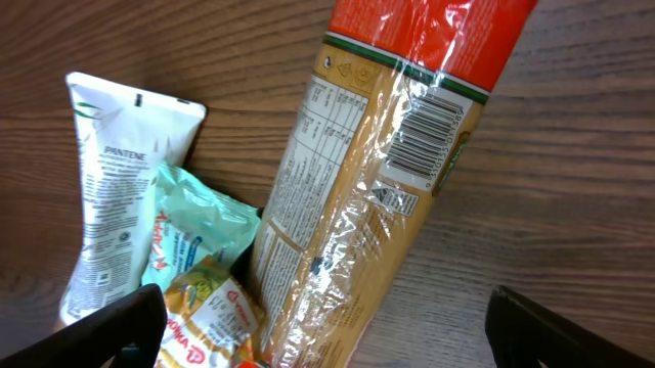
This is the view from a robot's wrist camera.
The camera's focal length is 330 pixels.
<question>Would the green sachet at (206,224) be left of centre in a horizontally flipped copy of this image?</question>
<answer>No.</answer>
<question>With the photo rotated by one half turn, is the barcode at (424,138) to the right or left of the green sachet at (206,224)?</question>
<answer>Left.</answer>
